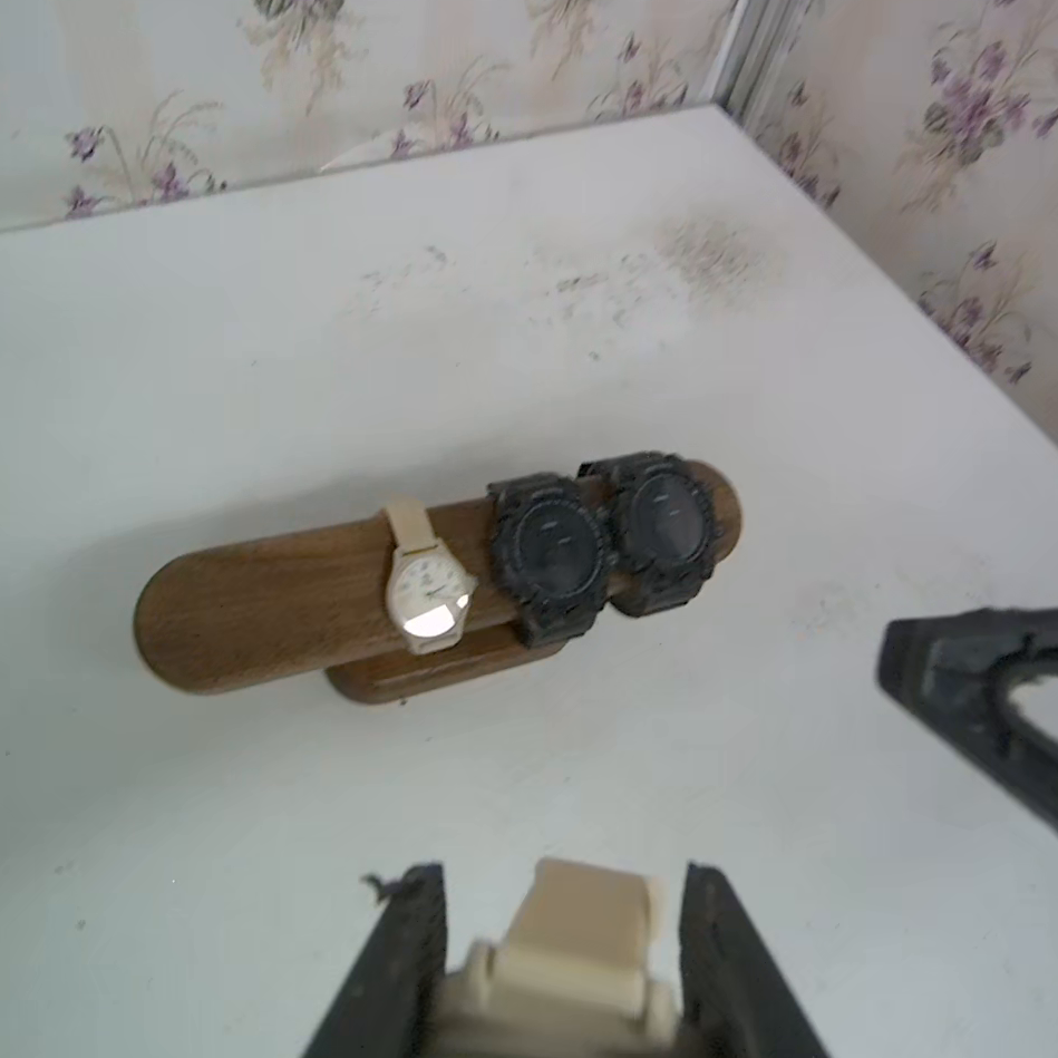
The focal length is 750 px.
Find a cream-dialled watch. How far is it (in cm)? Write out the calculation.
Pixel: (428, 582)
Edges: (390, 576), (470, 574)
Size in the image = √((470 - 390)² + (576 - 574)²) = 80 px
Physical size ≈ 3.0 cm
Distance from the camera = focal length × physical size / size in the image = 750 × 3.0 / 80 = 28.1 cm
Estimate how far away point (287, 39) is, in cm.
49.9
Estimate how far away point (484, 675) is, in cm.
36.8
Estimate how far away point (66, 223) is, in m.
0.462
